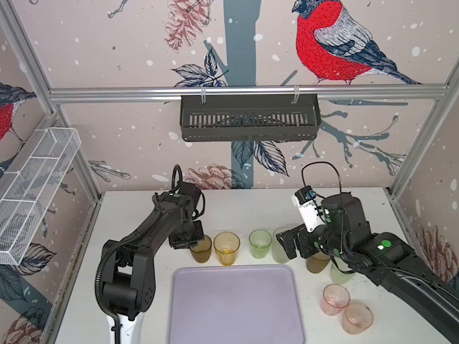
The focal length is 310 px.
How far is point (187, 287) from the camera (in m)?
0.98
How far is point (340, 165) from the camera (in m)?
1.19
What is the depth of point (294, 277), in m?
0.98
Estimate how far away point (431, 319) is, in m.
0.54
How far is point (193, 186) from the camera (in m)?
0.84
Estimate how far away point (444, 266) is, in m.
0.98
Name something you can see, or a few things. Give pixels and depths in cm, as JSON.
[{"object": "lilac plastic tray", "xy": [240, 309], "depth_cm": 91.1}]
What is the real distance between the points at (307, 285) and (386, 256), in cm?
48.5
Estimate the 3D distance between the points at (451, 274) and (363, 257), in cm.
62.8
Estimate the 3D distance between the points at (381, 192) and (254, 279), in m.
0.65
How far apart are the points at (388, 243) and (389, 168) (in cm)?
78.5
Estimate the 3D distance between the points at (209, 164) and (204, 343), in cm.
63.2
